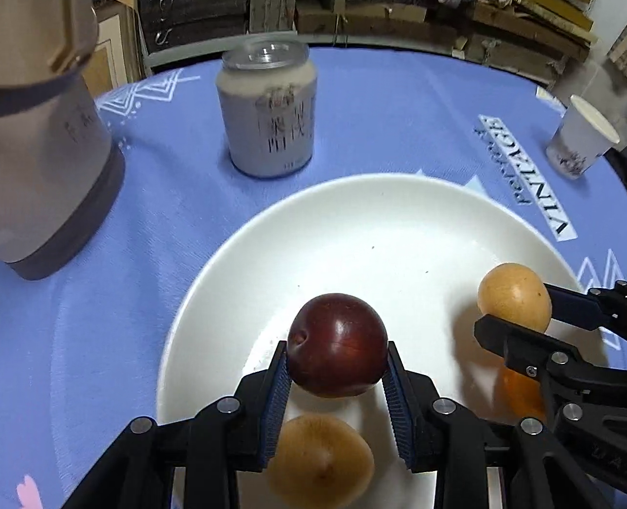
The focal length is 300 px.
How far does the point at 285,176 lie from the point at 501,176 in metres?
0.194

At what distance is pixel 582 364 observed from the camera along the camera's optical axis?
0.071m

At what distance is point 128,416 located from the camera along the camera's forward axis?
0.129m

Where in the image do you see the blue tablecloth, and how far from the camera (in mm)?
(385,104), 268 mm

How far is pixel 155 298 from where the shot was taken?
0.165 meters

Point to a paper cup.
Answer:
(581, 137)

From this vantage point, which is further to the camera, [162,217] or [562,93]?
[562,93]

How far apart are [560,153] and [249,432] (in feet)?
1.219

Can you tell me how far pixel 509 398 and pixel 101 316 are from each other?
0.251 m

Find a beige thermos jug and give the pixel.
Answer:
(20,137)

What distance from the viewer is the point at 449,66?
0.338 m

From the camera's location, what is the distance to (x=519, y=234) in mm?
162

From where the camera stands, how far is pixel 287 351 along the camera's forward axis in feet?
0.352

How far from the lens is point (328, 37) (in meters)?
0.877

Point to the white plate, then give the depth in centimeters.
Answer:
[385,214], 17.5 centimeters

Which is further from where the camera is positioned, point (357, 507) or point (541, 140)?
point (541, 140)

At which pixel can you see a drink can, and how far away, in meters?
[267,105], 0.158 meters

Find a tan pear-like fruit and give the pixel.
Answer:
(320, 463)

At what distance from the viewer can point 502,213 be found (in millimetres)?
165

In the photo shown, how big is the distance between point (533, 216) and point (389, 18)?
3.378 ft

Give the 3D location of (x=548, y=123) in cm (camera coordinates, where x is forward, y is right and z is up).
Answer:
(29.9, 32.9, 19.7)

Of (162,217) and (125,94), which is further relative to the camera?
(125,94)

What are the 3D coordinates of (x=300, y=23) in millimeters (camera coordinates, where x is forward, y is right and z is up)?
(830, -67, 826)
